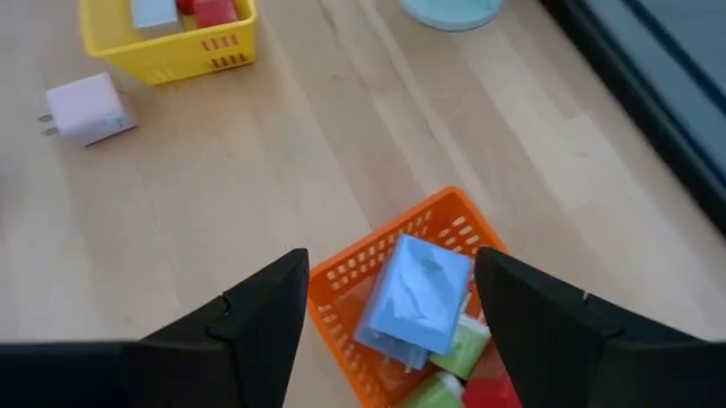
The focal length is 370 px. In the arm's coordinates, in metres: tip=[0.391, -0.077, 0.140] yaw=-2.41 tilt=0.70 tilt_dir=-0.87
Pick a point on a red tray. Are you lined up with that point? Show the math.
Red tray: at (353, 278)
Where the gripper would land, going straight down: (376, 294)
Gap right in the image ≈ -0.013 m
Gap up in the image ≈ 0.014 m
Image right, in the arm's axes = (cos(yaw), sin(yaw)) = (cos(-2.41), sin(-2.41)) = (-0.744, -0.668)
Image up, in the arm's axes = (-sin(yaw), cos(yaw)) = (0.668, -0.744)
Move = gap right · image right + gap up · image up = -0.013 · (-0.744, -0.668) + 0.014 · (0.668, -0.744) = (0.019, -0.002) m
New position = tip + move = (0.391, -0.077) + (0.019, -0.002) = (0.410, -0.079) m
Length of the move = √(0.019² + (-0.002)²) = 0.019 m
Lined up (within 0.02 m)? 0.019 < 0.02, so yes
